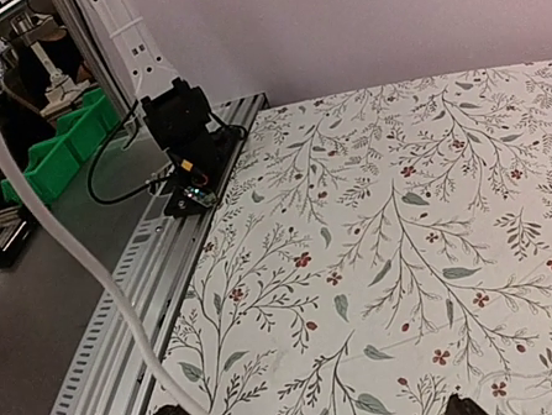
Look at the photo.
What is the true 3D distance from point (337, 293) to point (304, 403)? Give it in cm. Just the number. 11.1
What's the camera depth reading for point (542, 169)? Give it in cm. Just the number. 39.3
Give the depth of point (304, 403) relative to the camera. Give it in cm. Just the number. 31.4
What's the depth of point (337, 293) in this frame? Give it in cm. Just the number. 38.4
